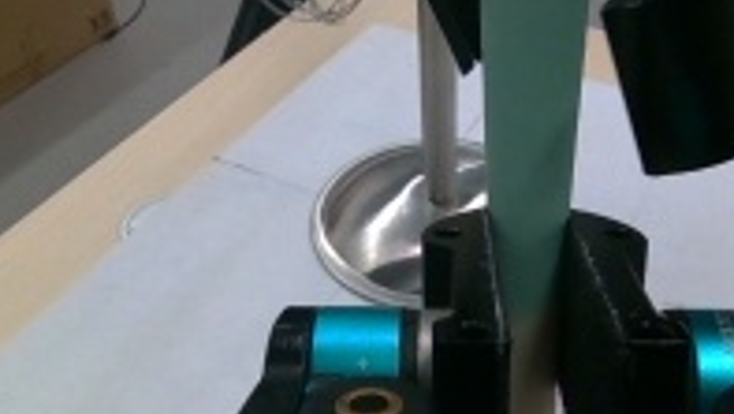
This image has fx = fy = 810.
- the spot at (389, 262) observed depth: 44 cm
- the spatula at (534, 20) observed depth: 8 cm
- the spot at (35, 348) observed depth: 42 cm
- the spot at (296, 285) observed depth: 44 cm
- the spot at (590, 322) observed depth: 9 cm
- the spot at (415, 356) observed depth: 8 cm
- lens-to-spot at (24, 236) distance: 50 cm
- measured depth of the spot at (139, 173): 54 cm
